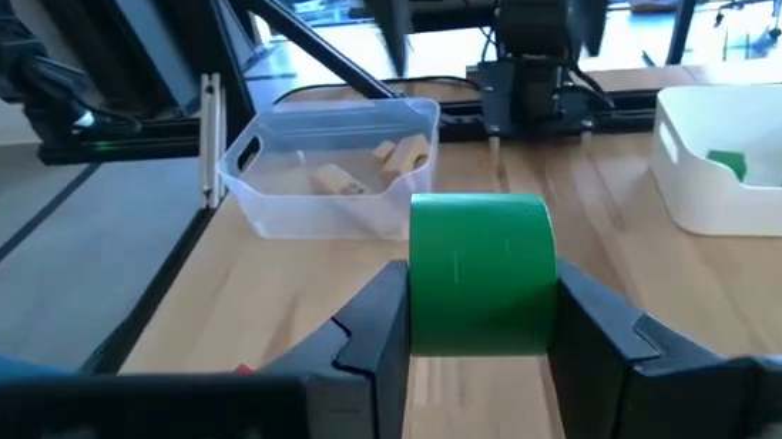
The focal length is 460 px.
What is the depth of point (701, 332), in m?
0.335
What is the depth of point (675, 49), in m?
2.439
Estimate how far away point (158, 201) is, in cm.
203.7
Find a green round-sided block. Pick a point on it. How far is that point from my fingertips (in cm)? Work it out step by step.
Where the fingertips would meet: pixel (475, 279), depth ≈ 10.9 cm
Green round-sided block: pixel (485, 277), depth ≈ 9.3 cm
Forward = object depth − fingertip depth = 9.3 − 10.9 = -1.6 cm
Right of the fingertips ≈ 0.1 cm
Down from the fingertips ≈ -0.3 cm
Distance = √(forward² + right² + down²) = √((-1.6)² + 0.1² + (-0.3)²) = 1.6 cm
